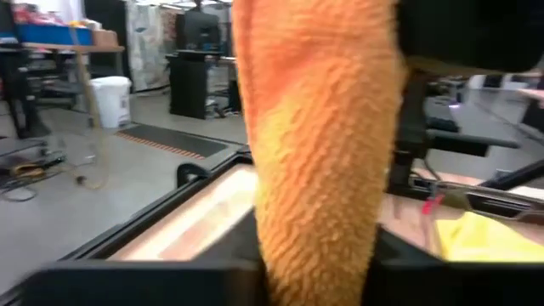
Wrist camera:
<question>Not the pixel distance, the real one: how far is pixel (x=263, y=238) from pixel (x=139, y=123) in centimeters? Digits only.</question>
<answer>424</answer>
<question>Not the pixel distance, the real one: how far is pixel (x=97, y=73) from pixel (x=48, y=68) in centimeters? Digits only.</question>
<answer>62</answer>
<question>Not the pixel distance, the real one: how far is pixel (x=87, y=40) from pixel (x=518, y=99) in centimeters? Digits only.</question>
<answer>591</answer>
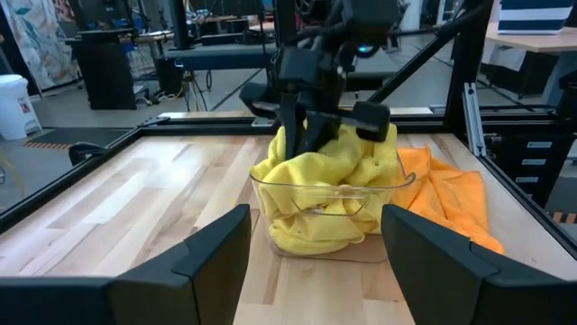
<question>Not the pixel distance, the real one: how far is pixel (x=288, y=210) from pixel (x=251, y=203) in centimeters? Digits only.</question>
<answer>15</answer>
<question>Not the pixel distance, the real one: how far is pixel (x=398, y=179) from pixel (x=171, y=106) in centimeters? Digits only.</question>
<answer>400</answer>
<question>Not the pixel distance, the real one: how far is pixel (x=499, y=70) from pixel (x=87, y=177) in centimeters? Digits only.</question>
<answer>407</answer>
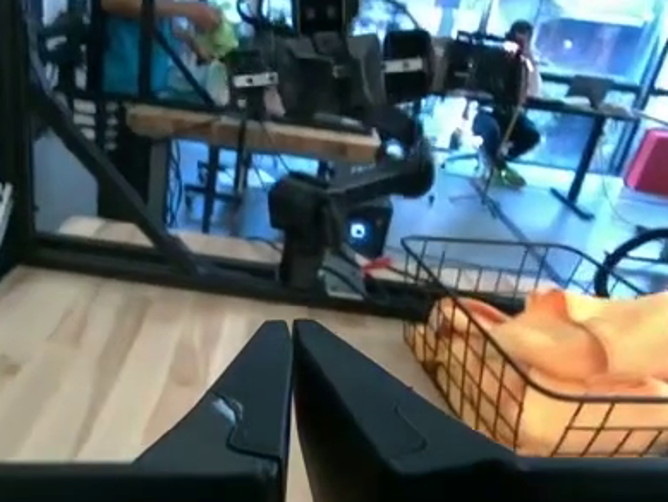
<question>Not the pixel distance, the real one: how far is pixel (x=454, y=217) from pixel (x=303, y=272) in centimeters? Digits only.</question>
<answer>313</answer>
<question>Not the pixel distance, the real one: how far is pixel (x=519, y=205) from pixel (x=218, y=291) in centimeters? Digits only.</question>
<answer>385</answer>
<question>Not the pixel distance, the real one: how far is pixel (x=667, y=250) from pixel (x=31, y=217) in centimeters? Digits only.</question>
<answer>354</answer>
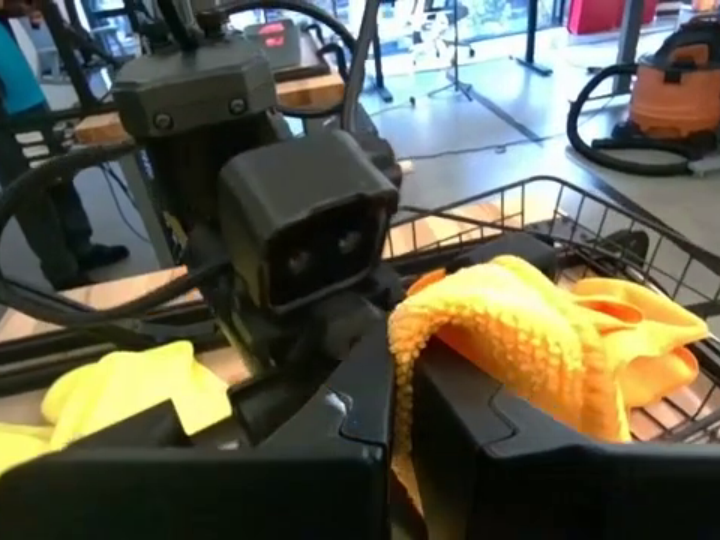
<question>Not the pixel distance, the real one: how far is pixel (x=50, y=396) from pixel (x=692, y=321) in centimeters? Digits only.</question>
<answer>56</answer>
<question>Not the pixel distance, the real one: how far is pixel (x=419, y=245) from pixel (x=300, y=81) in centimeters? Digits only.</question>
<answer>85</answer>
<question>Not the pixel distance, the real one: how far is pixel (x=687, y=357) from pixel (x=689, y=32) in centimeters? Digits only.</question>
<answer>276</answer>
